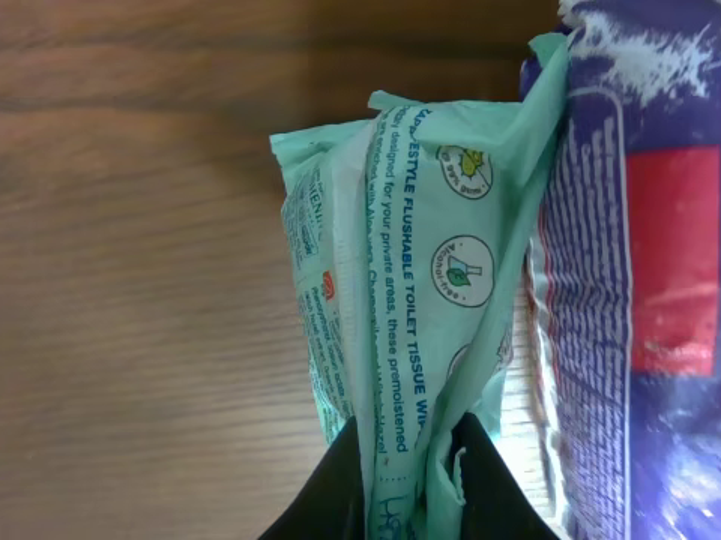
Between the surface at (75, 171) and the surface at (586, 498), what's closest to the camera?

surface at (586, 498)

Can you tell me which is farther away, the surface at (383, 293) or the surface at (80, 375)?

surface at (80, 375)

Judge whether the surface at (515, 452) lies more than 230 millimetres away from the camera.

Nope.

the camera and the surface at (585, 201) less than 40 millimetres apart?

Nope.

